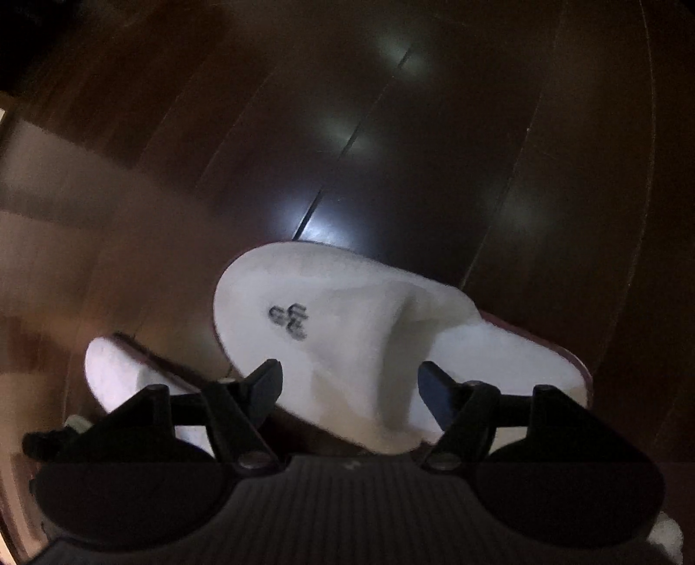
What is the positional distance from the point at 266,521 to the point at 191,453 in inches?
1.01

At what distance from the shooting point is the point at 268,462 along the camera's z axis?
2.19 inches

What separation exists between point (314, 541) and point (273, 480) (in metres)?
0.016

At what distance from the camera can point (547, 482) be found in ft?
0.144

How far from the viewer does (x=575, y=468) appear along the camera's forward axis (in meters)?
0.046

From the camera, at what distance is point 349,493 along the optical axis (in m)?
0.048

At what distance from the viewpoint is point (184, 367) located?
264 millimetres

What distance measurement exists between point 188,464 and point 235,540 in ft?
0.074

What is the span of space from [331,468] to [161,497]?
3.3 centimetres

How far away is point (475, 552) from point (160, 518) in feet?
0.159

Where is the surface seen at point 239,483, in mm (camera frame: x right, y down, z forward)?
(-19, 35, 49)

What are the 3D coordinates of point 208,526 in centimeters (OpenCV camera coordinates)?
(-2.1, 3.6, 3.7)

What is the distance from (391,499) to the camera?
4.6 cm

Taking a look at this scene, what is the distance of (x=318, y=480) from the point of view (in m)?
0.051

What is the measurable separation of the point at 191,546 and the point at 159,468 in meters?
0.022

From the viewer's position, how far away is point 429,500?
0.045 meters

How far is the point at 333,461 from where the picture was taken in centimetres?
5.7

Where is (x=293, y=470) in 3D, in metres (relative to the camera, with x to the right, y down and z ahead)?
(-0.010, 0.034, 0.054)
